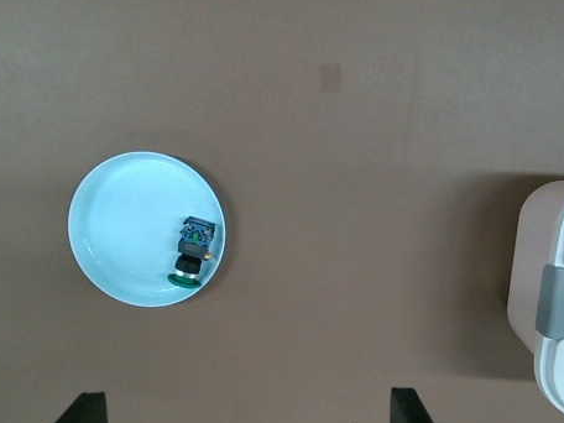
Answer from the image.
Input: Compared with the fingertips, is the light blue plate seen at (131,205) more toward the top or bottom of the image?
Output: top
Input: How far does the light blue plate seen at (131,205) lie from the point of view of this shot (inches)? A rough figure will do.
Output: 22
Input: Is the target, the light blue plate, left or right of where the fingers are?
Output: left
